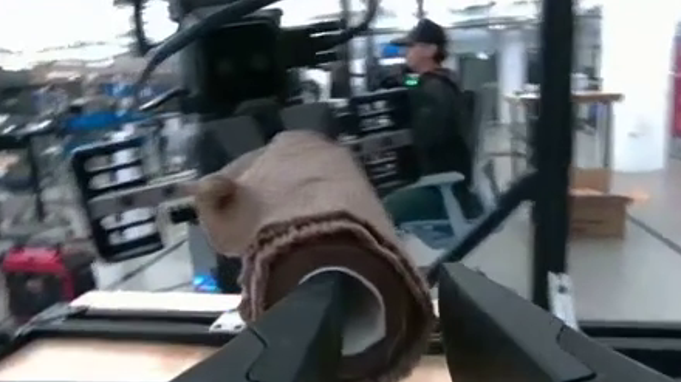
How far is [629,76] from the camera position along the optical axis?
4.575 meters

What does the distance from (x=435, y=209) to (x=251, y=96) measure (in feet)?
6.440

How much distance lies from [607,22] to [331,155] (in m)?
5.243

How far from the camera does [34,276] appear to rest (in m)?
2.639

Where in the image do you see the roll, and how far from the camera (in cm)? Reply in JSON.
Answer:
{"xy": [325, 249], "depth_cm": 10.3}

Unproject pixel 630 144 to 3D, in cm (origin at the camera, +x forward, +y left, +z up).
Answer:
(466.4, -272.0, 43.5)

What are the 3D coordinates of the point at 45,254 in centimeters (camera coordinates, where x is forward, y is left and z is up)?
(264.5, 156.4, -33.7)

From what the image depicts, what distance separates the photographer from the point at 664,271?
2.866m

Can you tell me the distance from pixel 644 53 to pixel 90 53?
5084 mm

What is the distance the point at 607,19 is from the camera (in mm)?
4549

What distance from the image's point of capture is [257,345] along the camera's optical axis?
6.8 centimetres

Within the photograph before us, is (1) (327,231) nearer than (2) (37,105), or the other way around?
(1) (327,231)

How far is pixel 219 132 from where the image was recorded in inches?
9.49

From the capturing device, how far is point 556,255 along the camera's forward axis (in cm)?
58.7

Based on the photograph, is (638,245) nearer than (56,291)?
No

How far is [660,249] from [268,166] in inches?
146.63

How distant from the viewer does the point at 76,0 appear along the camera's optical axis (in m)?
4.489

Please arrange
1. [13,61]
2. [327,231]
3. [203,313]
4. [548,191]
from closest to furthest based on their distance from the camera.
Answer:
[327,231] < [548,191] < [203,313] < [13,61]
